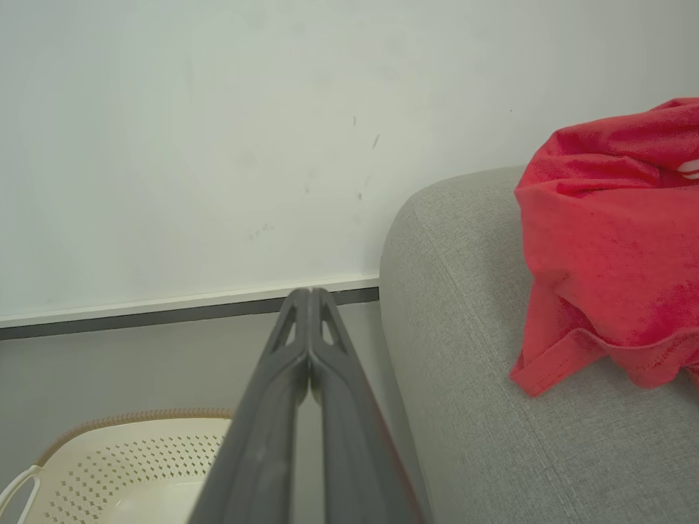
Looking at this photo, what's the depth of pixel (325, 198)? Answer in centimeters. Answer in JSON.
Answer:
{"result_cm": 62.0}
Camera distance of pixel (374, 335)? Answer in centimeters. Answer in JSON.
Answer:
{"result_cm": 68.0}
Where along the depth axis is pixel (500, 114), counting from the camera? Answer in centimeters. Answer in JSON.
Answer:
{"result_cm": 56.4}
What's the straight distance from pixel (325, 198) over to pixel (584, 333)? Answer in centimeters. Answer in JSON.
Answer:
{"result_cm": 47.3}
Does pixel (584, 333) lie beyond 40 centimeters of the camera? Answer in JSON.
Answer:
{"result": false}
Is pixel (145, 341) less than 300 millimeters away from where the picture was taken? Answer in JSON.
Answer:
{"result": false}
